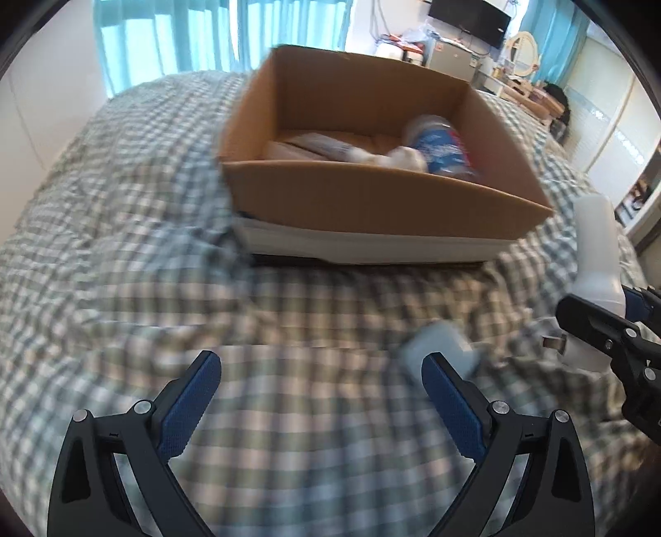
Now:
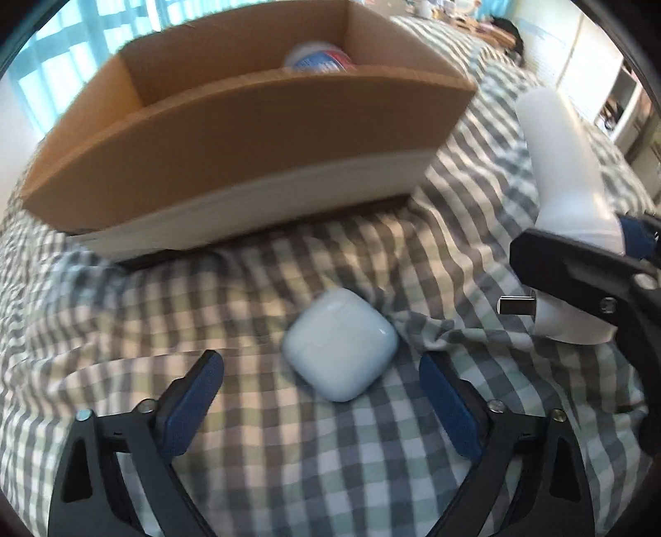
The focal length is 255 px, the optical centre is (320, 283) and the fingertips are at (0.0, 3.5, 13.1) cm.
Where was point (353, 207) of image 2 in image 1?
[447, 264]
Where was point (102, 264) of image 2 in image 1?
[229, 249]
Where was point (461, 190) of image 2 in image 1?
[518, 266]
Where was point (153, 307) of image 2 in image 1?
[294, 304]
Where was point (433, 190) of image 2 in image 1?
[499, 263]
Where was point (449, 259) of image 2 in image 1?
[505, 313]
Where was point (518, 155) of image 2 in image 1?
[559, 245]
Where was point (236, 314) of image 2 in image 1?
[368, 324]
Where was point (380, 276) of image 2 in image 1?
[464, 316]
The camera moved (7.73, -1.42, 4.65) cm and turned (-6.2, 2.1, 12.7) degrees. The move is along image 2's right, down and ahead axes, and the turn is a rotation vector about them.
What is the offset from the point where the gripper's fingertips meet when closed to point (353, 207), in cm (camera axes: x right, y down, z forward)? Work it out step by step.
Same point in image 1: (447, 264)
Lens distortion: too large to triangulate
Depth ≈ 15.1 cm
Right of the camera = (x - centre x) × depth / focal length = (353 - 320) × 15.1 / 255 = 2.0 cm
Down from the camera = (y - centre y) × depth / focal length = (207 - 283) × 15.1 / 255 = -4.5 cm
Offset = (right, down, depth) - fingertips = (2.0, -4.5, 15.1) - (0.0, 3.5, 13.1) = (2.0, -8.0, 2.0) cm
Would the fingertips close on that exact spot? no
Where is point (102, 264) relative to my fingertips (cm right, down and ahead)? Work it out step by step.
Same point in image 1: (229, 249)
Lens distortion: too large to triangulate
Depth ≈ 13.0 cm
Right of the camera ≈ -15.5 cm
Down from the camera ≈ -1.3 cm
Offset = (right, down, depth) - fingertips = (-15.5, -1.3, 13.0) - (0.0, 3.5, 13.1) = (-15.5, -4.8, -0.1) cm
Would the fingertips close on that exact spot? no
